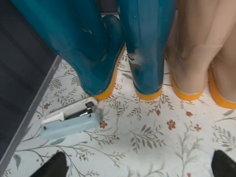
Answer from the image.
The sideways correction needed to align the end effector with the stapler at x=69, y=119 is 122 mm left.
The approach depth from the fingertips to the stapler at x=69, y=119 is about 140 mm.
